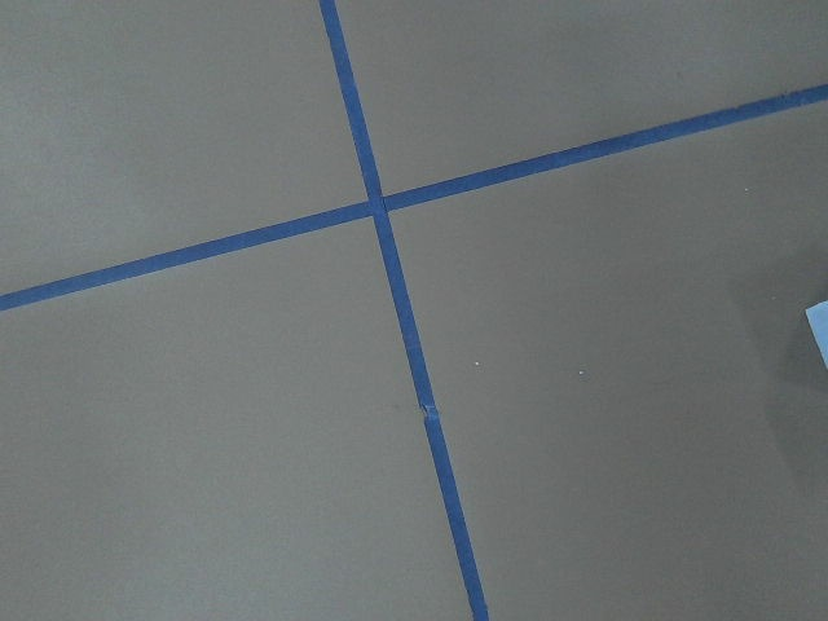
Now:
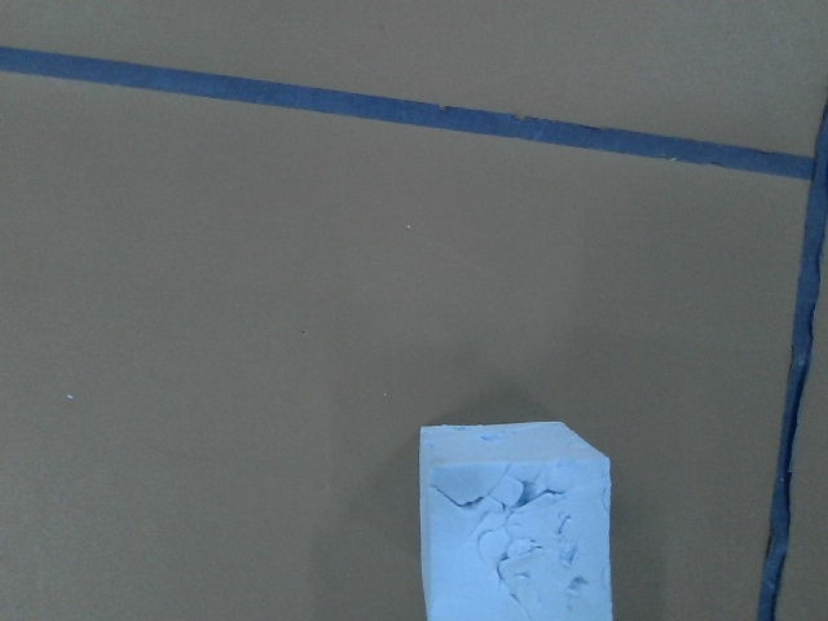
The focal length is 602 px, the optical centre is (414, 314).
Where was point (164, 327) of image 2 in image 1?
[620, 309]
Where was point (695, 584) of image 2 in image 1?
out of view
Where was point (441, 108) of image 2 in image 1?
[736, 107]
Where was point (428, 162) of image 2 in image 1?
[742, 144]
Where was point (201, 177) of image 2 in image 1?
[606, 209]
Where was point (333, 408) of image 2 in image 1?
[743, 318]
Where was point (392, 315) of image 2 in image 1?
[757, 247]
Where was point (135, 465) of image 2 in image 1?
[635, 399]
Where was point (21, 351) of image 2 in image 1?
[539, 356]
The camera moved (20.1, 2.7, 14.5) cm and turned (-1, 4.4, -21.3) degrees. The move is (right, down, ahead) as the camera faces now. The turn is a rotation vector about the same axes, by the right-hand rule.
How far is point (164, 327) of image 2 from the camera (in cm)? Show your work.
In image 1: (620, 309)
Lens distortion: small
With the camera's turn undone = (620, 309) rotated by (1, -4.4, 21.3) degrees = (560, 364)
Disparity in x = 560 - 164 = 396 px
Pixels from centre = 560 - 414 = 146 px
Depth = (focal length × move right - pixels from centre × move ahead) / disparity = (602 × 20.1 - 146 × 14.5) / 396 = (12100.2 - 2117) / 396 = 9983.2 / 396 = 25.2 cm
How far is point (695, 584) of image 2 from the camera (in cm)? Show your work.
In image 1: out of view, so can't triangulate
Depth by eye ≈ 26.1 cm
